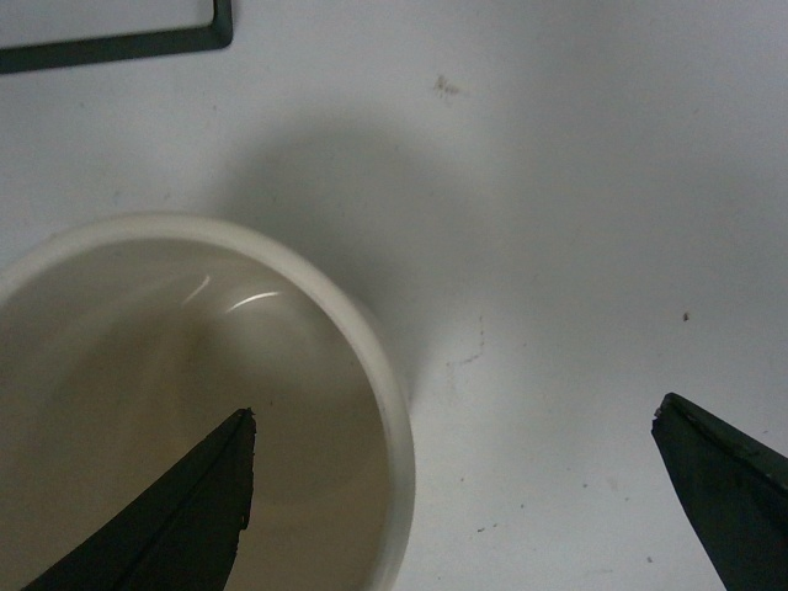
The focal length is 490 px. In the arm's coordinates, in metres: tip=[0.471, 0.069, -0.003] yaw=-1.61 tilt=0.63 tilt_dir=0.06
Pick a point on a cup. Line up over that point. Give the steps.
Cup: pixel (136, 372)
Going straight down, the gripper lands at: (429, 388)
Offset right in the image ≈ -0.091 m
Offset up in the image ≈ 0.004 m
Image right, in the arm's axes = (cos(yaw), sin(yaw)) = (cos(-1.61), sin(-1.61)) = (-0.039, -0.999)
Image up, in the arm's axes = (-sin(yaw), cos(yaw)) = (0.999, -0.039)
Move = offset right × image right + offset up × image up = -0.091 × (-0.039, -0.999) + 0.004 × (0.999, -0.039) = (0.008, 0.091) m
New position = tip + move = (0.471, 0.069) + (0.008, 0.091) = (0.479, 0.160) m
Distance to move = √(0.008² + 0.091²) = 0.091 m
Lined up before moving (within 0.02 m)? 0.091 ≥ 0.02, so no
